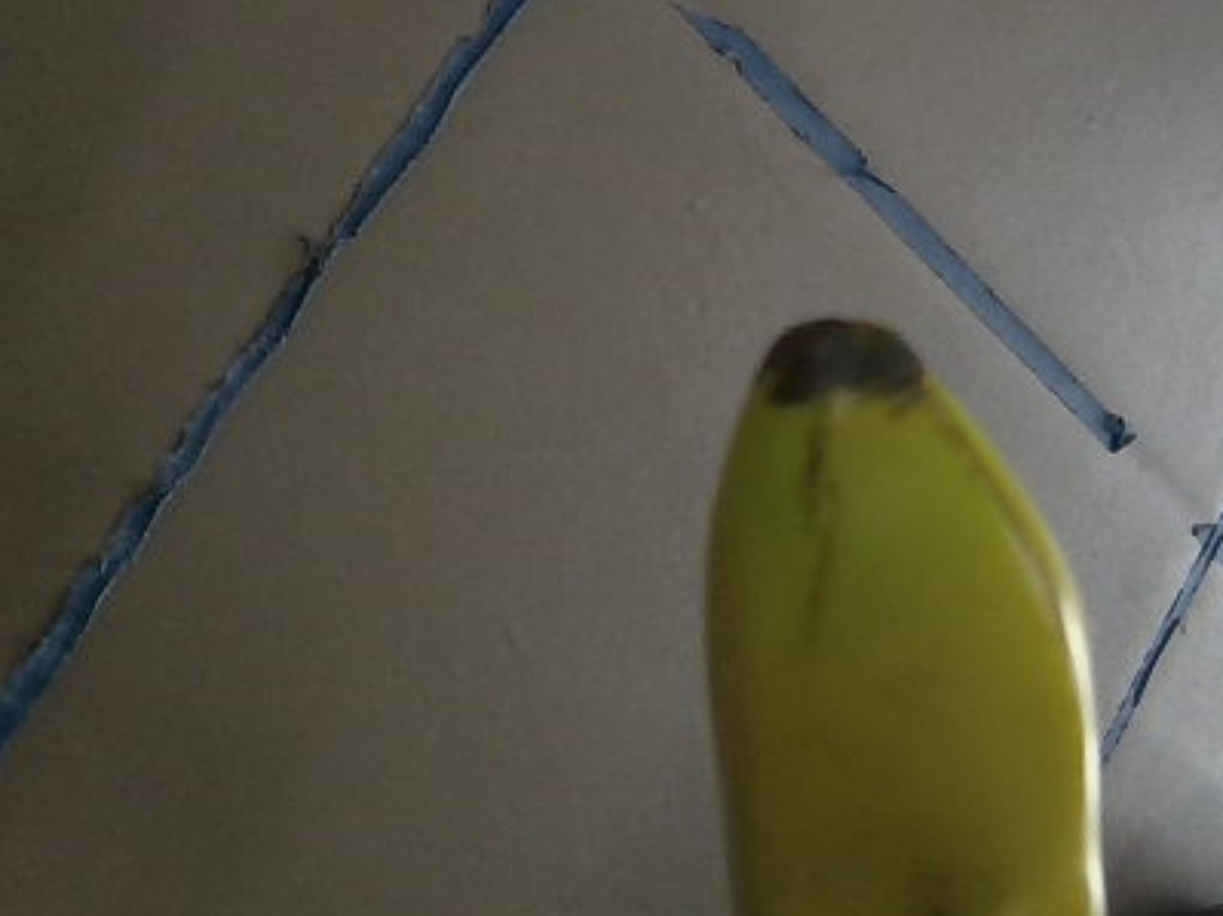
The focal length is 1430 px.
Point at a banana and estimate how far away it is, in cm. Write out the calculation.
Position in the image: (896, 626)
Endpoints: (709, 658), (1082, 644)
Size in pixels = sqrt((1082 - 709)^2 + (658 - 644)^2) = 373 px
True size ≈ 4.0 cm
Distance from the camera = focal length * true size / size in pixels = 1430 * 4.0 / 373 = 15.3 cm
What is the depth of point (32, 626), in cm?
30.1
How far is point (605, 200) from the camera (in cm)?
37.0
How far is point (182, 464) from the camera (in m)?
0.315
